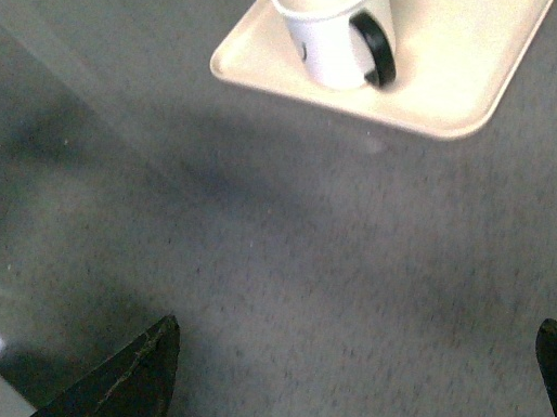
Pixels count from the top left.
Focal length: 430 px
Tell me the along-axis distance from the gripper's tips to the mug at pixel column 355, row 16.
11 in in the pointing direction.
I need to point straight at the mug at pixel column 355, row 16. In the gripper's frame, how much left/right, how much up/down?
It's 1 in right and 2 in up.
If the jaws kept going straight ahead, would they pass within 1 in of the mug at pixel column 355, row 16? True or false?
false
